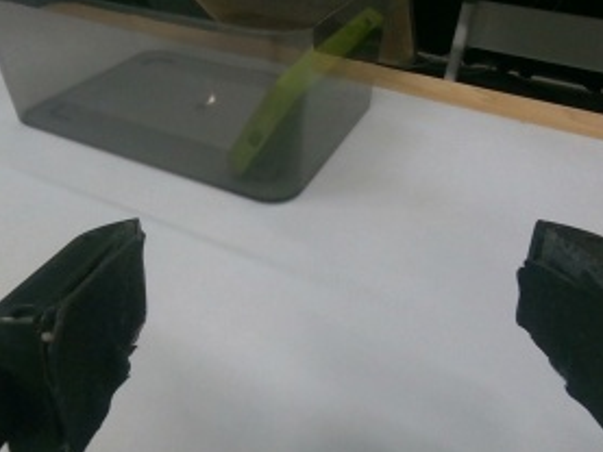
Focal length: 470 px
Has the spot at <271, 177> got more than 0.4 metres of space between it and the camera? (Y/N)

N.

